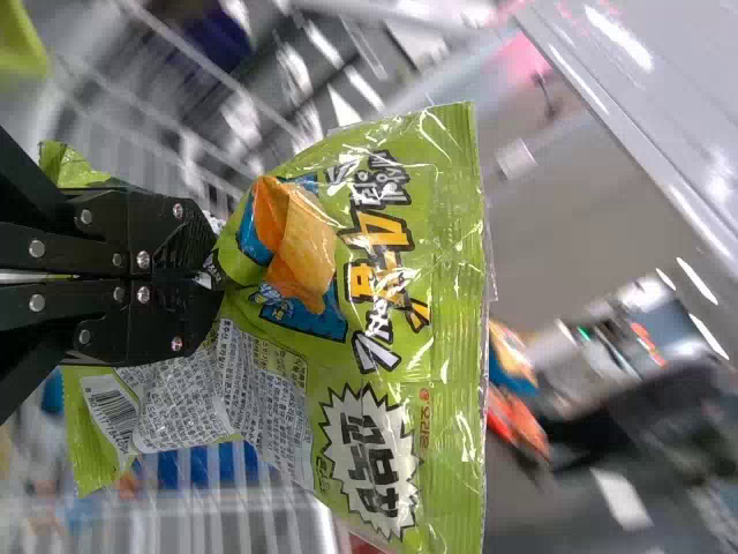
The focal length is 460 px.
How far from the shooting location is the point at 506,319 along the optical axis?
84.12 inches

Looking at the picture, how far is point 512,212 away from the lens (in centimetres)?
163.9

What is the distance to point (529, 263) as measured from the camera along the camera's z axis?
179.1cm

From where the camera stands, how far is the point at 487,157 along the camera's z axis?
177.3 cm

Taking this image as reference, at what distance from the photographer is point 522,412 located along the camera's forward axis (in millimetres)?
1380

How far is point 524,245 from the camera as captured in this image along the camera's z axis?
1.678m
